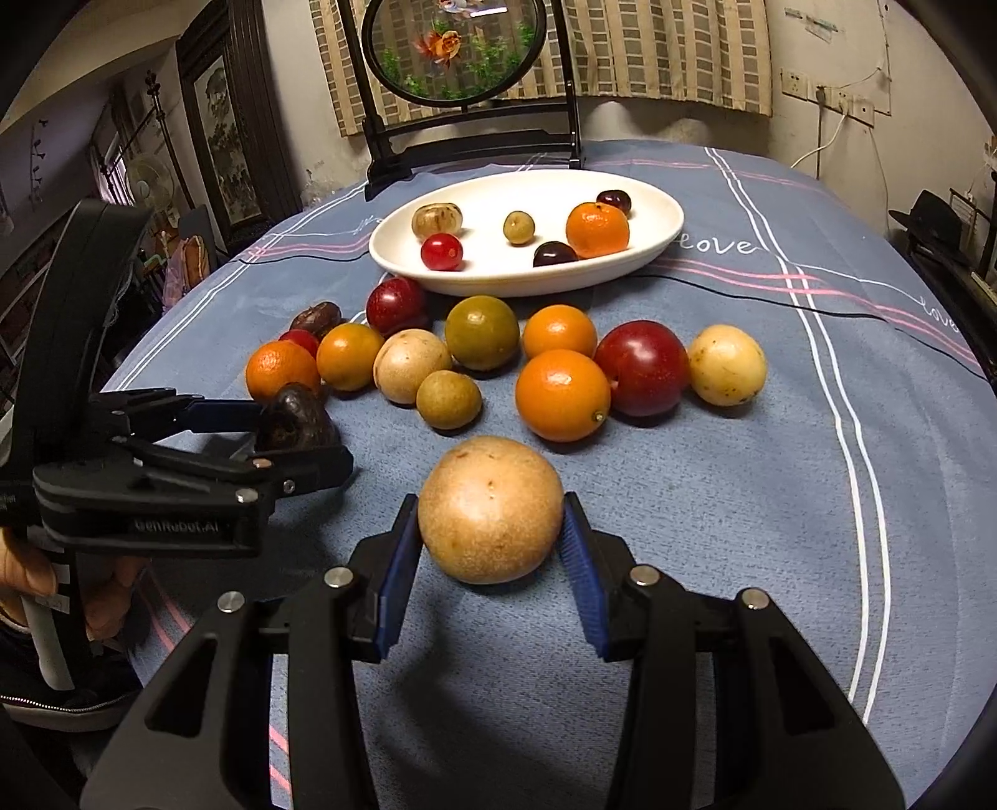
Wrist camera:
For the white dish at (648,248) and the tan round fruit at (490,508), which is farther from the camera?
the white dish
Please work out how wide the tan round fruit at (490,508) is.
4.1 centimetres
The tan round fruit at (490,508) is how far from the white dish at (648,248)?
18.4 centimetres
